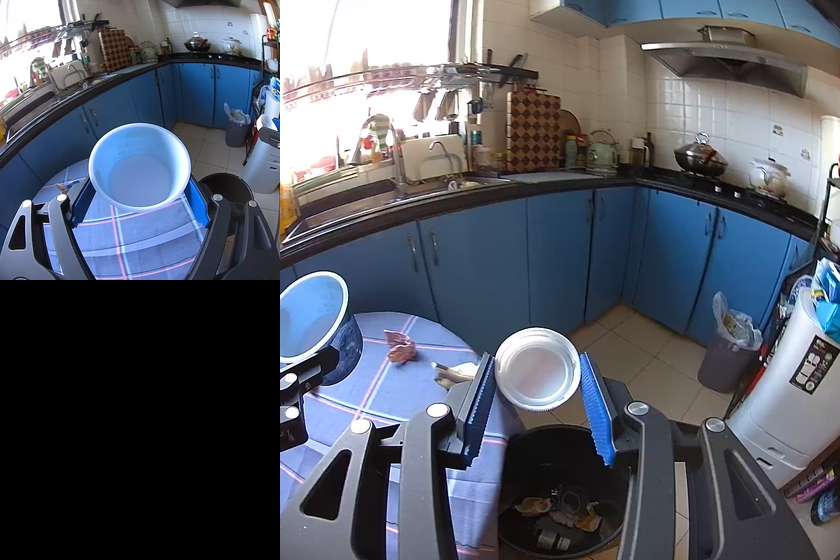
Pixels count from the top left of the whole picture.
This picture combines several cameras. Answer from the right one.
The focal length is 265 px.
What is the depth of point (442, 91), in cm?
89.2
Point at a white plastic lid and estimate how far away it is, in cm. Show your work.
Pixel: (536, 369)
Edge pixels: (536, 327), (539, 412)
Size in the image = sqrt((539 - 536)^2 + (412 - 327)^2) = 85 px
True size ≈ 4.1 cm
Depth = focal length * true size / size in the image = 265 * 4.1 / 85 = 12.8 cm
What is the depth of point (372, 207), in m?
0.912
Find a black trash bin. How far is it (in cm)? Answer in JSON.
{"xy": [563, 487], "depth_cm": 44.3}
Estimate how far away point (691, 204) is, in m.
1.026
